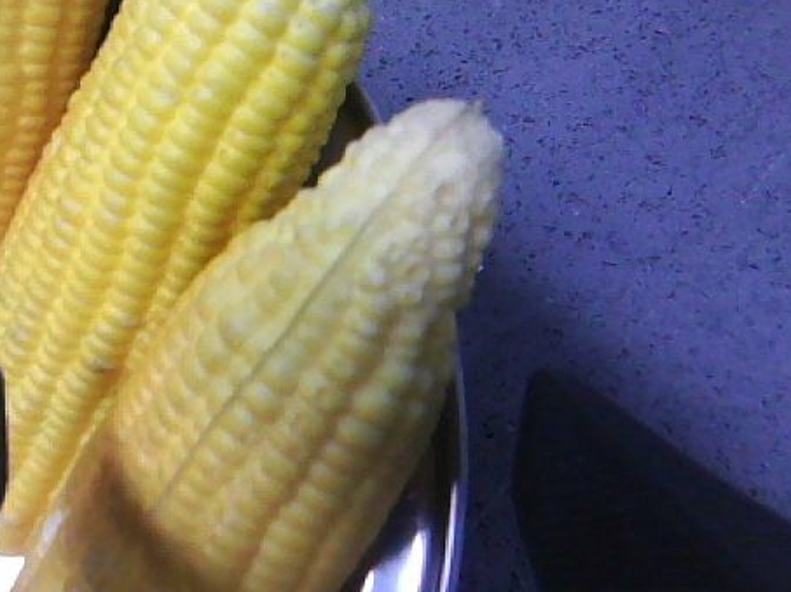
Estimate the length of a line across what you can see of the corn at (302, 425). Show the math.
Real span ≈ 4.4 cm
Opposite edges: (149, 338), (406, 485)
Apparent span = √((406 − 149)² + (485 − 338)²) = 296 px
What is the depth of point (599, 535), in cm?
9.1
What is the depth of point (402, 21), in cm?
32.1
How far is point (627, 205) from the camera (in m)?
0.301
